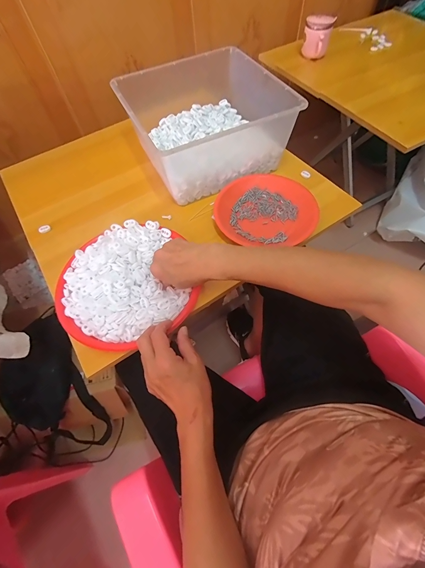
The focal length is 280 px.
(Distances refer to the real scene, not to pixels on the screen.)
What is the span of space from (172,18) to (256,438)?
40.69 inches

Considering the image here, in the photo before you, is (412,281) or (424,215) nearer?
(412,281)

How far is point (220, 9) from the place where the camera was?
0.848 meters

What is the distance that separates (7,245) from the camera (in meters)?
1.025

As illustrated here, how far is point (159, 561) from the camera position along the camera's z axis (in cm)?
31.5

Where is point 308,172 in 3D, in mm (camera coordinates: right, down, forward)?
(211, -243, 608)

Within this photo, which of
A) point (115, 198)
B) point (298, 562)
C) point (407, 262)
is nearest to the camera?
point (298, 562)

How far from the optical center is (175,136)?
63.3 centimetres

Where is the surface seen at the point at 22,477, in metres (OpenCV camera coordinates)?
(-0.402, 0.409, 0.587)

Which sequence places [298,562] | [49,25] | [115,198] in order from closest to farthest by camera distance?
[298,562] < [115,198] < [49,25]

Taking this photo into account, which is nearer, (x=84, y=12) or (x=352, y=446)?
(x=352, y=446)

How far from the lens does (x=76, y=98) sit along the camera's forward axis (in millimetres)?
812

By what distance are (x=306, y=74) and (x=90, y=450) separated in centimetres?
129.7

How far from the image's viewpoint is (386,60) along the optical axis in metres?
0.852

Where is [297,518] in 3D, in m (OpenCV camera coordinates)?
(0.084, 0.233, 0.275)

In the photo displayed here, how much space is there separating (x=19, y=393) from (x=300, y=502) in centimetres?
63.0

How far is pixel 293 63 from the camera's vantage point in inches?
33.49

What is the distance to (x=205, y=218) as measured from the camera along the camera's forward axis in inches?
23.10

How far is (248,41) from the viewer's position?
0.937 meters

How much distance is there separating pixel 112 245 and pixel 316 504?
452 mm

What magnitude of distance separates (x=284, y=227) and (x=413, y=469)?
40.1 centimetres

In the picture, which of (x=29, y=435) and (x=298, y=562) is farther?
(x=29, y=435)

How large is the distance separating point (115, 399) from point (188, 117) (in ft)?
2.312
